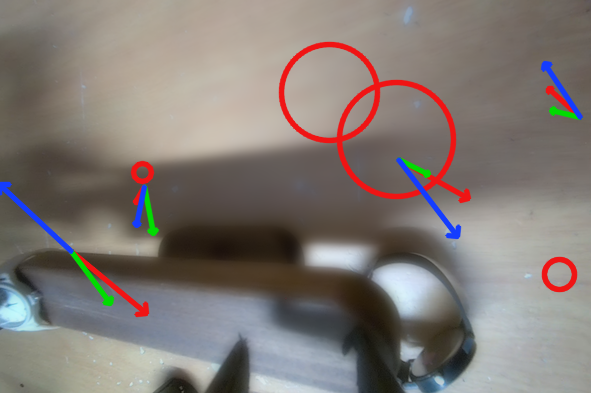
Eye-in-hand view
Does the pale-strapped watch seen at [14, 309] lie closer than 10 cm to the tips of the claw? no
